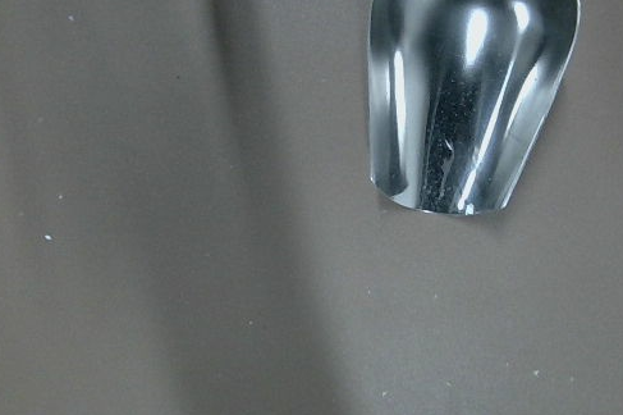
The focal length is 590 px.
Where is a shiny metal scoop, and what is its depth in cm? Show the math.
Position in the image: (473, 14)
Edges: (369, 22), (569, 56)
Size in the image = sqrt((569 - 369)^2 + (56 - 22)^2) = 203 px
True size ≈ 9.6 cm
Distance = focal length * true size / size in the image = 590 * 9.6 / 203 = 27.9 cm
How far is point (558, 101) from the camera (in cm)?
31.1
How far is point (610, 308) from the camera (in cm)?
31.5
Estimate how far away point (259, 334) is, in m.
0.32
